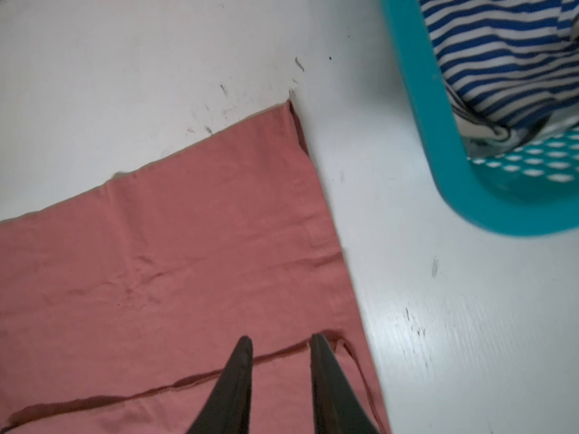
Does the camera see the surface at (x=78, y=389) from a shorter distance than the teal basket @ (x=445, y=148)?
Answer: no
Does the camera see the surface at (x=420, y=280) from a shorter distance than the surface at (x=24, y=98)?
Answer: yes
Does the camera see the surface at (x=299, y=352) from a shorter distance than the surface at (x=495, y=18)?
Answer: no
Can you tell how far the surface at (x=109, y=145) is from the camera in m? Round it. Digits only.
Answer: 0.24
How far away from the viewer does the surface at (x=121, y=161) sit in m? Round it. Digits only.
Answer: 0.24
